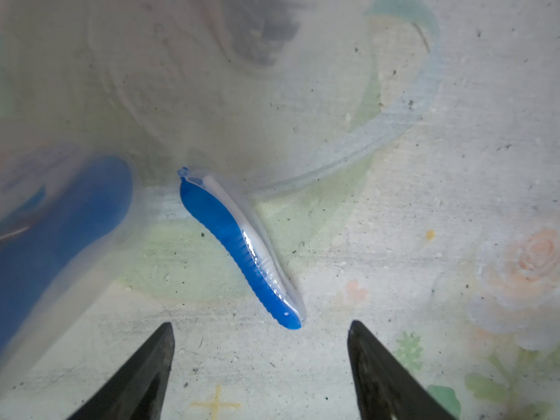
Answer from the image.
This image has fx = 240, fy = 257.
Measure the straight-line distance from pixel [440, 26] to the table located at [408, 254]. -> Around 12.5 centimeters, point to point.
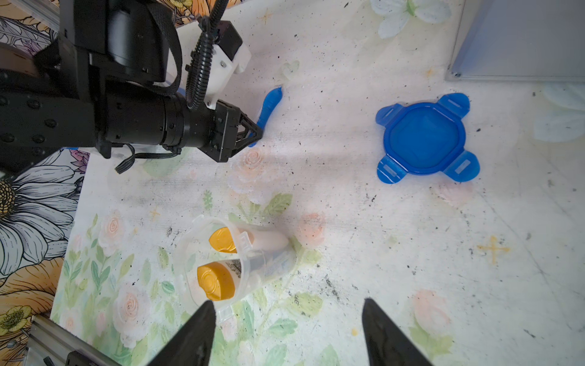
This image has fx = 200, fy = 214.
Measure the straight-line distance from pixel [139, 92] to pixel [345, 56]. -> Around 28.5 centimeters, point to point.
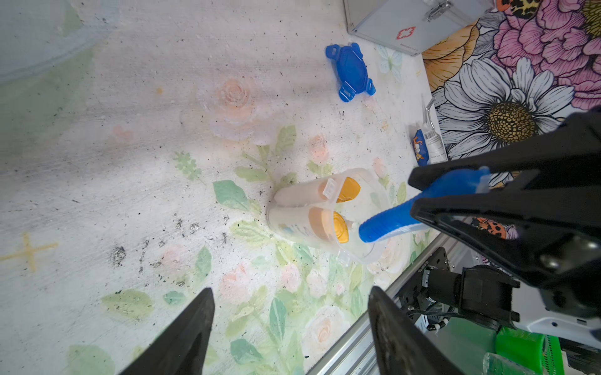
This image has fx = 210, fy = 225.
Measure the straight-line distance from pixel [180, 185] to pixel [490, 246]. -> Around 27.2 centimeters, point to point.
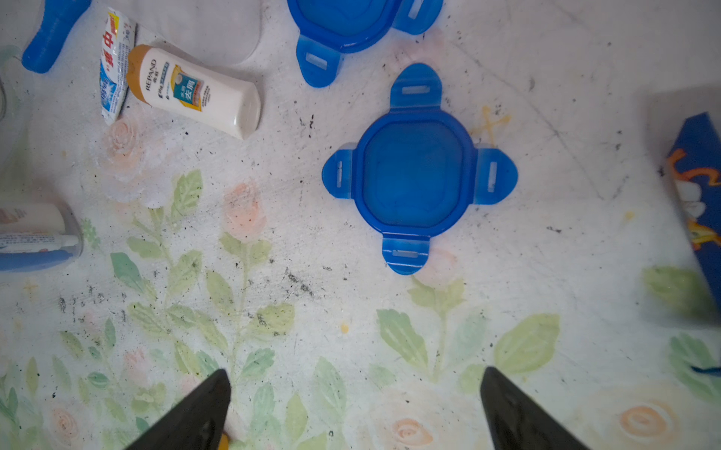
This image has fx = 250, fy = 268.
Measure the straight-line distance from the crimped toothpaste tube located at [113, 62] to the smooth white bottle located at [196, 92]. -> Around 11.2 centimeters, point to point.
